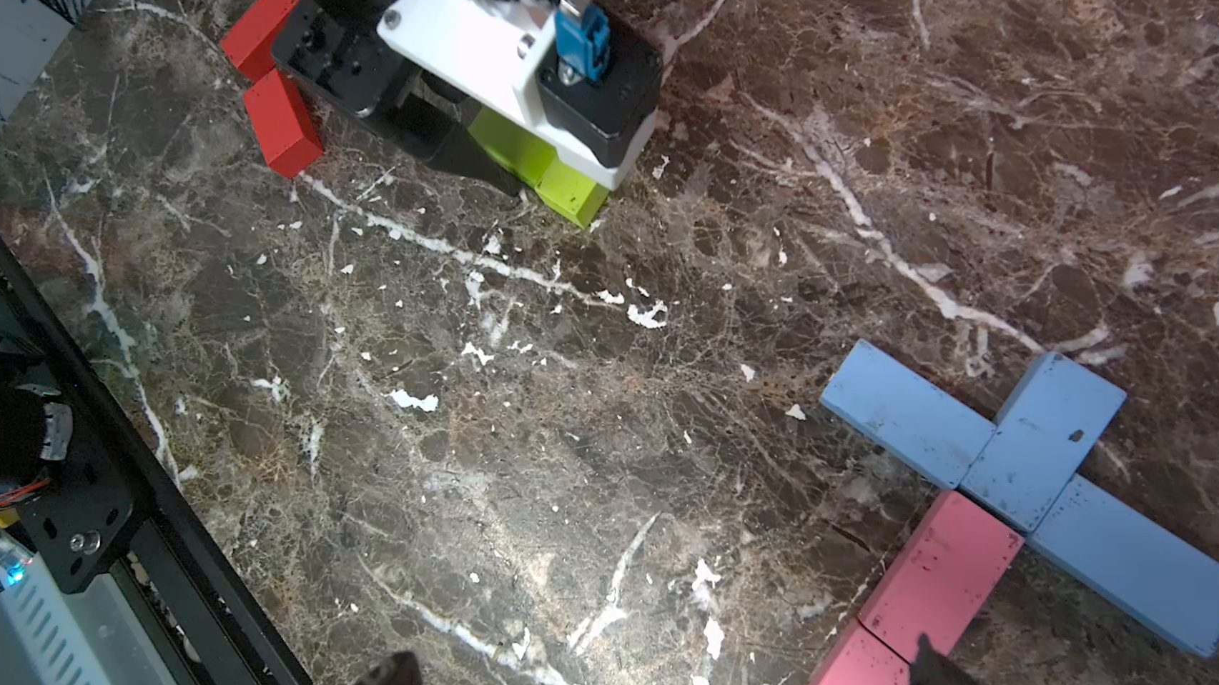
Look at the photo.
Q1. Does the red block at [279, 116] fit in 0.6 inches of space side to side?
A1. no

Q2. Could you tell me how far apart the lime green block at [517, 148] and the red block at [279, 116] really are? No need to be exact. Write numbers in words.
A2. seven inches

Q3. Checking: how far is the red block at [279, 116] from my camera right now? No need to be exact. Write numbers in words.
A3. twelve inches

